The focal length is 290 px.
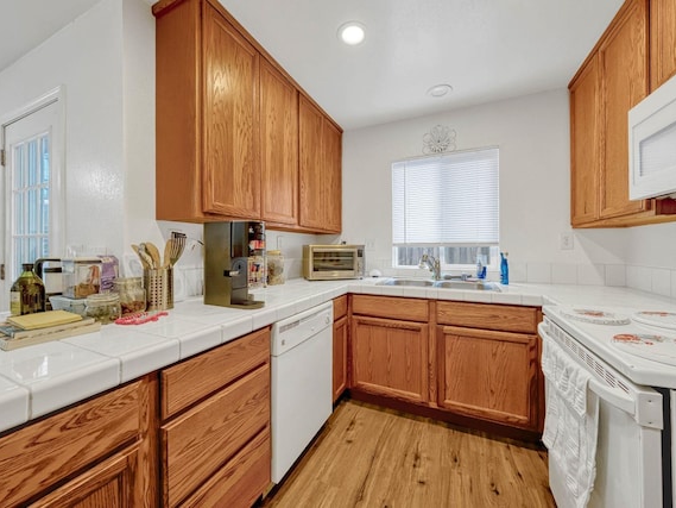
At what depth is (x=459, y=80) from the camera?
6.46 ft

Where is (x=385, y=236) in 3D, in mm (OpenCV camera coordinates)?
(443, -165, 2665)

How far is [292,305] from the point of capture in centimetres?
138

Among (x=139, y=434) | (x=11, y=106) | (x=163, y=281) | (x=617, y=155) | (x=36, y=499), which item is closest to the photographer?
(x=36, y=499)

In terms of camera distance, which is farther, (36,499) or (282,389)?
(282,389)

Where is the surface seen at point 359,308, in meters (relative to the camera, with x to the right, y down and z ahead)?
(0.15, 0.39, 2.06)

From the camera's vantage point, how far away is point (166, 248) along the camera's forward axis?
1307mm

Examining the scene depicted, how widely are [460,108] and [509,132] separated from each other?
0.43 metres

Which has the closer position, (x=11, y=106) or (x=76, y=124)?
(x=76, y=124)

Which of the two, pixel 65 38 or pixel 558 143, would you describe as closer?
pixel 65 38

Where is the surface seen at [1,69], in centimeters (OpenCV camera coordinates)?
(-226, -124, 192)

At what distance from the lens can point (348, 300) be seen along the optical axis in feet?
6.88

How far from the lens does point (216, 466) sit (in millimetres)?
990

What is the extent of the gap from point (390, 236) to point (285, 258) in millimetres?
974

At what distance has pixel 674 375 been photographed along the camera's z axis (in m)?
0.64

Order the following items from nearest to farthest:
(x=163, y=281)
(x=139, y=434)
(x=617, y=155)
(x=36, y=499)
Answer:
1. (x=36, y=499)
2. (x=139, y=434)
3. (x=163, y=281)
4. (x=617, y=155)

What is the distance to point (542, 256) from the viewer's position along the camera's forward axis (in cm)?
216

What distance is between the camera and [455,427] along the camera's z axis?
1.84 metres

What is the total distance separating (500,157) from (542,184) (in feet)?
1.20

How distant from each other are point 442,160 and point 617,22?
1.20m

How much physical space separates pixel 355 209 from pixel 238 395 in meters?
2.03

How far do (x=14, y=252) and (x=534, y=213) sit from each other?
12.1 feet

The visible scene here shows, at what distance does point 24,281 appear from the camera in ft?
3.32
